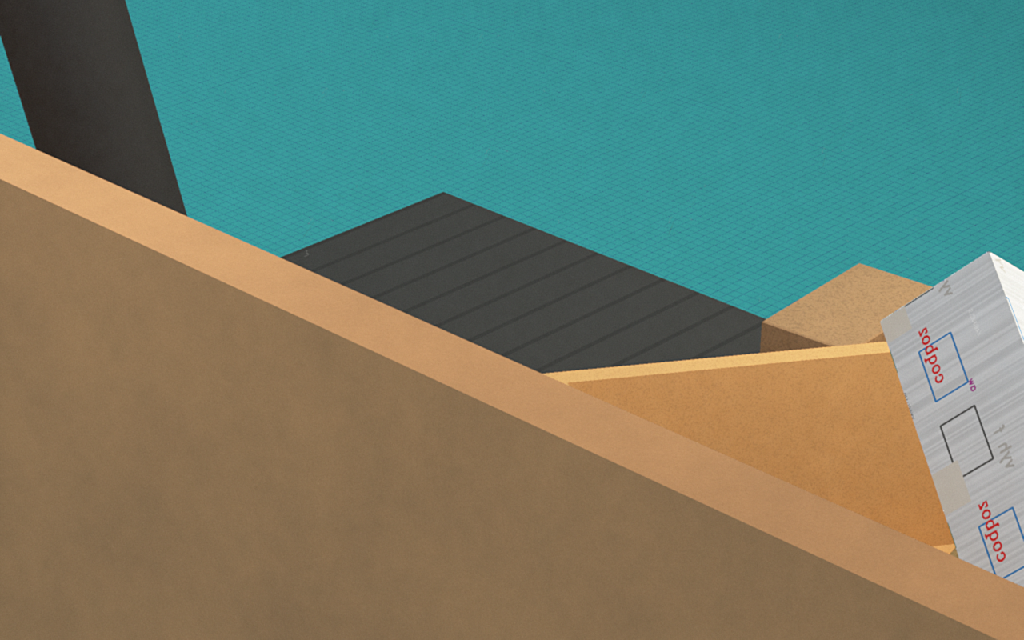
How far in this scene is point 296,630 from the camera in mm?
651

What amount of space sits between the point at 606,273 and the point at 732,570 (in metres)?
1.047

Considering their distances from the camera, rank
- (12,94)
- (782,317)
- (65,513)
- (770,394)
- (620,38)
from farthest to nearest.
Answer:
(620,38)
(12,94)
(782,317)
(770,394)
(65,513)

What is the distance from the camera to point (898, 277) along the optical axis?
134.7 centimetres

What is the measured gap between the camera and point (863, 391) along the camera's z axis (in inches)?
47.95

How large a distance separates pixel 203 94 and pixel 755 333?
2225 mm

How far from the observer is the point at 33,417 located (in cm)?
71.1

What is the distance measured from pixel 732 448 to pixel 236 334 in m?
0.619

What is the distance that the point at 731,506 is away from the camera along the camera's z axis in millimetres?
526

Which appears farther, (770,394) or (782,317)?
(782,317)

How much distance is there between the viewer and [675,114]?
3558 mm

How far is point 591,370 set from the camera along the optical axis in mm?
1190

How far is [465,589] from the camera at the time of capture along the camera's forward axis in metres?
0.595

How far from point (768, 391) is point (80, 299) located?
58.8cm

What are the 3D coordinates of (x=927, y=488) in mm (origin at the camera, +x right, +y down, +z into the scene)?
(213, 86, 1253)

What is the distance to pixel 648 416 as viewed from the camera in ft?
3.926

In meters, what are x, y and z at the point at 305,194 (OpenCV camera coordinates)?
(-0.278, -0.168, 3.280)

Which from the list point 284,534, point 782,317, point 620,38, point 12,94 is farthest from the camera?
point 620,38

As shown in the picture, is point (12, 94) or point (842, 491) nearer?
point (842, 491)

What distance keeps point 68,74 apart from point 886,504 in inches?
18.83

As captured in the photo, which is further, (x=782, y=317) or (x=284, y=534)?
(x=782, y=317)

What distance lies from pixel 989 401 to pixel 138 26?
3014mm

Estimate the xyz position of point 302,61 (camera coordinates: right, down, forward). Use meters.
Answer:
(-0.321, -0.397, 3.738)
